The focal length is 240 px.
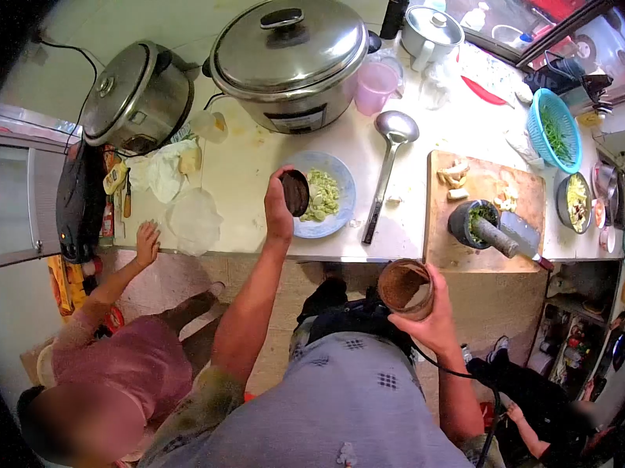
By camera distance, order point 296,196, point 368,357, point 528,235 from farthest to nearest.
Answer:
point 528,235, point 296,196, point 368,357

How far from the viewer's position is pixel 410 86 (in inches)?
21.22

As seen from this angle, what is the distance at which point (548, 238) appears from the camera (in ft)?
1.77

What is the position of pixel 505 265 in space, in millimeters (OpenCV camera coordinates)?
(562, 90, 531)

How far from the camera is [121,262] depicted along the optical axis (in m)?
1.78

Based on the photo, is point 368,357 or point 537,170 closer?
point 368,357

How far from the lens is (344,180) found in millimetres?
543

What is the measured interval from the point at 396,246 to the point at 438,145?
0.991 feet

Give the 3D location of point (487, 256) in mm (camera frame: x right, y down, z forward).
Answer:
(479, 58, 532)

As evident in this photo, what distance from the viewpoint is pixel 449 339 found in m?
0.31

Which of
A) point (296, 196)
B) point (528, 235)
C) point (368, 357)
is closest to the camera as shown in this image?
point (368, 357)

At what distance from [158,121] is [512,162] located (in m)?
1.07

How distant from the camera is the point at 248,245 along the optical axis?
2.009ft

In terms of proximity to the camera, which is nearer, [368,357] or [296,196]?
[368,357]

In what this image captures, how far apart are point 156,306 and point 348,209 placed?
1.89 meters

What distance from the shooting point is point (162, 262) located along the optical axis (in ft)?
5.06

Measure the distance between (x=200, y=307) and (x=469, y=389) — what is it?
4.376ft

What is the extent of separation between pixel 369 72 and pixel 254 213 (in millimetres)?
446

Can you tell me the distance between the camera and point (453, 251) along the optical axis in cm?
54.0

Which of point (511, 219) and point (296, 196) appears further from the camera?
point (511, 219)

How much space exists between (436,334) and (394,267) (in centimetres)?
13.0

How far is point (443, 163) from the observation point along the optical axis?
0.53 m

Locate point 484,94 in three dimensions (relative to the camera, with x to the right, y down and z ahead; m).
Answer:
(0.543, -0.468, 0.532)
